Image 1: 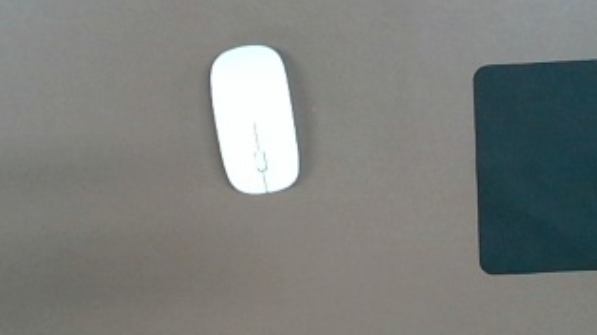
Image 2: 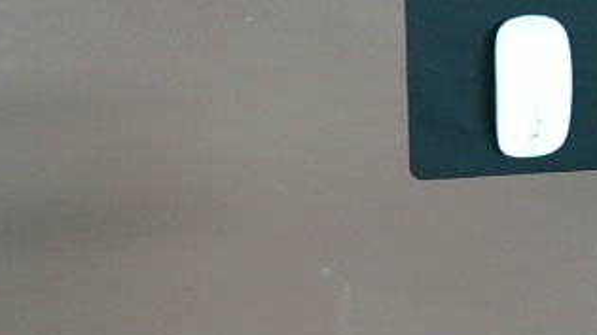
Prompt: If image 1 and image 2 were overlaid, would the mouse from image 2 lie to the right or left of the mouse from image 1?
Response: right

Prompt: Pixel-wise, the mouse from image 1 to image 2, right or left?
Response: right

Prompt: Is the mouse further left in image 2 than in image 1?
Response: no

